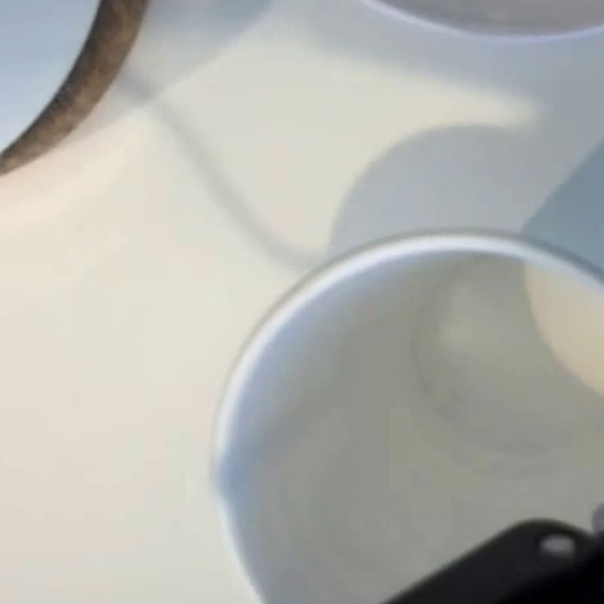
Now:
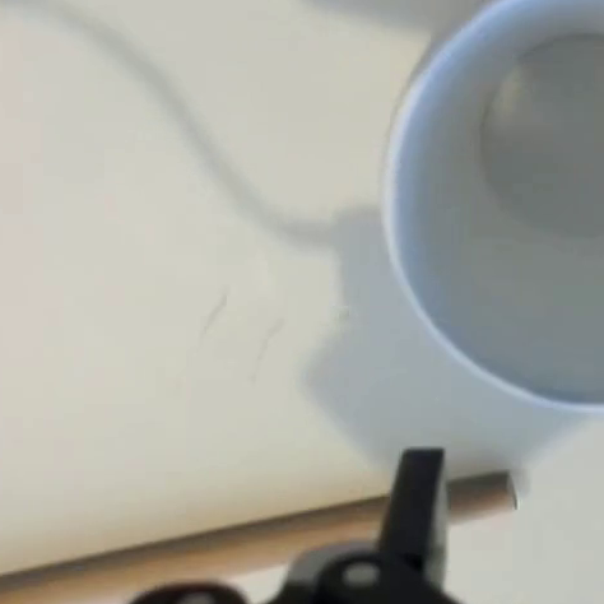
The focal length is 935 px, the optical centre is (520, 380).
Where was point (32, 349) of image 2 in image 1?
[42, 482]
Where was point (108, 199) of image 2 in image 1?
[132, 354]
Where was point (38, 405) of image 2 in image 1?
[41, 533]
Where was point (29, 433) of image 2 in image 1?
[29, 558]
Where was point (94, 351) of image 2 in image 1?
[101, 488]
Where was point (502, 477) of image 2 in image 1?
out of view
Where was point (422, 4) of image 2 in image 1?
[436, 212]
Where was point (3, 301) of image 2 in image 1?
[21, 436]
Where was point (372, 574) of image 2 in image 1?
on the gripper
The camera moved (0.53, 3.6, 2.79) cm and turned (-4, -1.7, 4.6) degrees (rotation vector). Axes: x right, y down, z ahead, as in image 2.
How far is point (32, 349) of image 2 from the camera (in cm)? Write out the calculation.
In image 1: (42, 482)
Lens distortion: small
Without the rotation = (42, 482) rotated by (4, 1.7, -4.6) degrees = (86, 451)
Disparity in y = 451 − 349 = 102 px
Pixels from centre = 451 − 380 = 71 px
Depth = (focal length × move down − pixels from centre × move ahead) ÷ disparity = (935 × 3.6 − 71 × 2.79) ÷ 102 = (3366 − 198.09) ÷ 102 = 3167.91 ÷ 102 = 31.1 cm
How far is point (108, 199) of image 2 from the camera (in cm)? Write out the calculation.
In image 1: (132, 354)
Lens distortion: small
Without the rotation = (132, 354) rotated by (4, 1.7, -4.6) degrees = (160, 319)
Disparity in y = 319 − 199 = 120 px
Pixels from centre = 319 − 380 = -61 px
Depth = (focal length × move down − pixels from centre × move ahead) ÷ disparity = (935 × 3.6 − (-61) × 2.79) ÷ 120 = (3366 − (-170.19)) ÷ 120 = 3536.19 ÷ 120 = 29.5 cm
